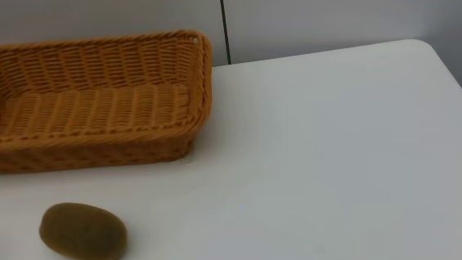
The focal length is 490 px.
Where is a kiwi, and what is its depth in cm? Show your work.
Pixel: (84, 232)
Edges: (40, 221), (126, 244)
Apparent span = √((126 − 40)² + (244 − 221)²) = 89 px
Actual span ≈ 7.6 cm
Depth = focal length × actual span ÷ apparent span = 490 × 7.6 ÷ 89 = 41.8 cm
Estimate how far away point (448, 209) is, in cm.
47.5
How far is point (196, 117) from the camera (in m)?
0.503
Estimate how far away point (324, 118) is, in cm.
58.5
